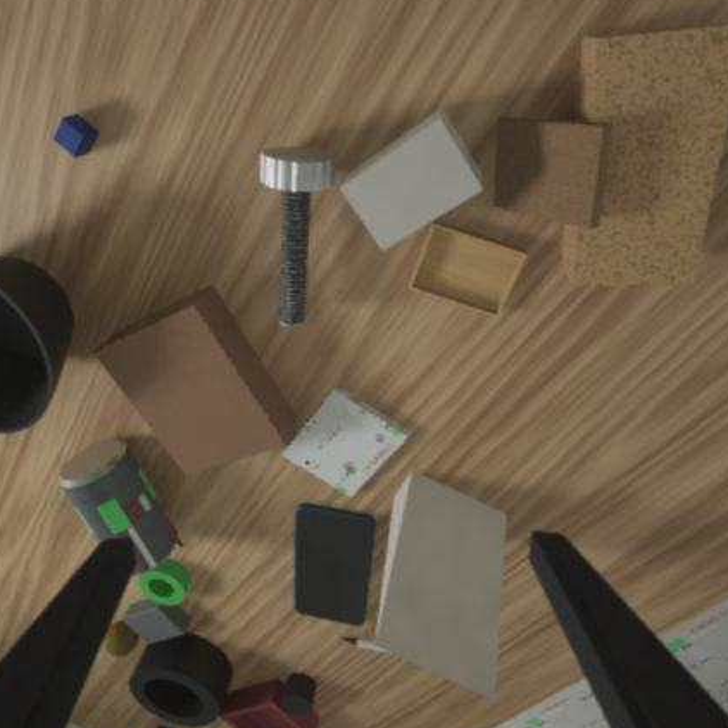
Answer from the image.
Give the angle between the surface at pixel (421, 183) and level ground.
About 0 deg
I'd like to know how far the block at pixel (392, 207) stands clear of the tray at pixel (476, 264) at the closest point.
About 12 mm
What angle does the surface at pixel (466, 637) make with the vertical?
About 14 deg
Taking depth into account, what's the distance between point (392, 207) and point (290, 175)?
About 66 mm
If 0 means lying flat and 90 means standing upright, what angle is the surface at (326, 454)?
About 0 deg
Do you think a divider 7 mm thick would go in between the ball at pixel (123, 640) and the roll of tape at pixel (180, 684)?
Yes
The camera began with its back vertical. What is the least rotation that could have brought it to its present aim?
About 58 deg
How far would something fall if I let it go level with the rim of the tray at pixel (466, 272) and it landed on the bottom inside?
About 8 mm
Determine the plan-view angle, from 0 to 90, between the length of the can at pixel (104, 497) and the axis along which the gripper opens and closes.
About 72 deg
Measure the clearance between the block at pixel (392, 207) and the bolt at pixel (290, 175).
About 8 mm
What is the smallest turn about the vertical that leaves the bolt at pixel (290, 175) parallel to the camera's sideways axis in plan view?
About 84 deg
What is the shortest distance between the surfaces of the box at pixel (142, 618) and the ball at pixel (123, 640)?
About 9 mm
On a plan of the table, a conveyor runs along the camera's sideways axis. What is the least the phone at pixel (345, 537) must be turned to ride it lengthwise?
About 86 deg
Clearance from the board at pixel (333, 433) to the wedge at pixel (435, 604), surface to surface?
About 27 mm
